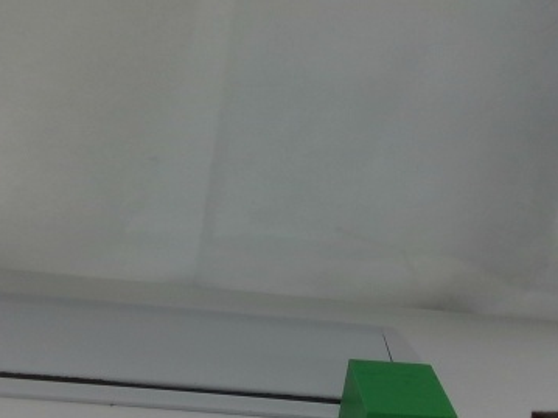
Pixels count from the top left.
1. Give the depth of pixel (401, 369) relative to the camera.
38.8 centimetres
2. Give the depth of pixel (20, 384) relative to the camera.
41.1 centimetres
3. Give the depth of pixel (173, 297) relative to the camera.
55.3 centimetres
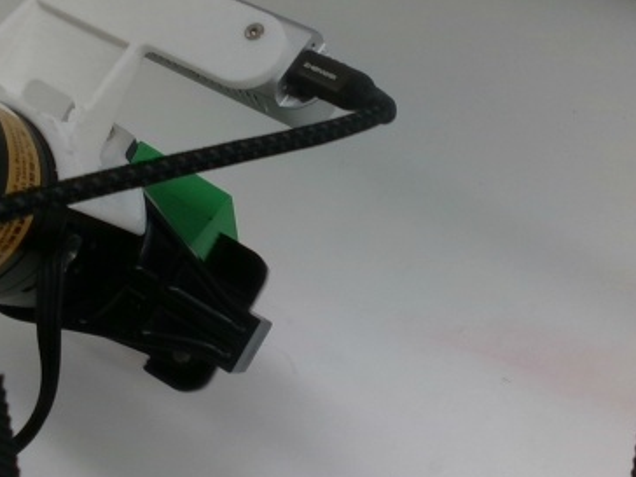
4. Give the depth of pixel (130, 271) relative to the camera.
25.1 centimetres
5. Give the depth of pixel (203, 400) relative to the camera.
40.9 centimetres
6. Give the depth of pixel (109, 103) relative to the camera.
21.7 centimetres
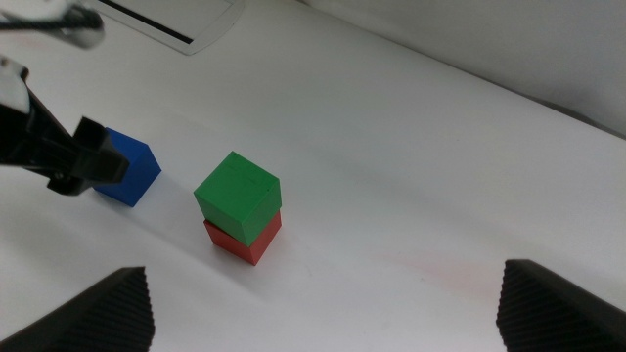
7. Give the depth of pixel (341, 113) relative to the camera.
53.9 centimetres
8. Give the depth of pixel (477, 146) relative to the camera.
52.1 centimetres
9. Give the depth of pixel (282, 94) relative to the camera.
54.9 centimetres
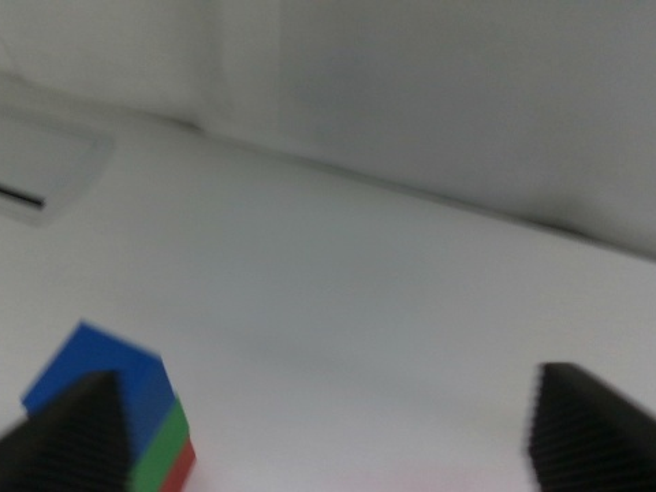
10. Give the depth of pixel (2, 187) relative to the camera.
59.1 centimetres
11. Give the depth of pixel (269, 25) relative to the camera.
52.0 centimetres
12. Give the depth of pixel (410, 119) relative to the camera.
55.2 centimetres
